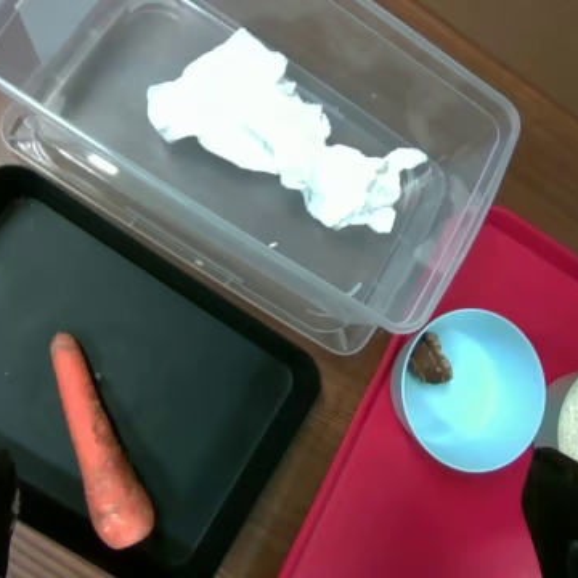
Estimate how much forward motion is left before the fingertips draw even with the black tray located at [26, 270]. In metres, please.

0.268 metres ahead.

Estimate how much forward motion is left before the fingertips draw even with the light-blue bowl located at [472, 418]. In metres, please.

0.268 metres ahead.

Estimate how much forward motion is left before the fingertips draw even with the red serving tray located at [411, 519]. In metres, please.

0.218 metres ahead.

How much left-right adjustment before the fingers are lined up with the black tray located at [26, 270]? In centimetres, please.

About 17.9 centimetres to the left, I think.

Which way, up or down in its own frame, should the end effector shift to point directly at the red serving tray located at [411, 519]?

It's down.

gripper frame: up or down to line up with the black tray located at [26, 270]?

In the gripper's frame, the vertical direction toward the black tray located at [26, 270] is down.

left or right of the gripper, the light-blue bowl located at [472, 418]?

Going by the photo, right.

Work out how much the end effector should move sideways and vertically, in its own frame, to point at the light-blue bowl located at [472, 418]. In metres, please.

You'd move 0.162 metres to the right and 0.211 metres down.

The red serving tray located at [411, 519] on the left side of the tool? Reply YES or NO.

NO

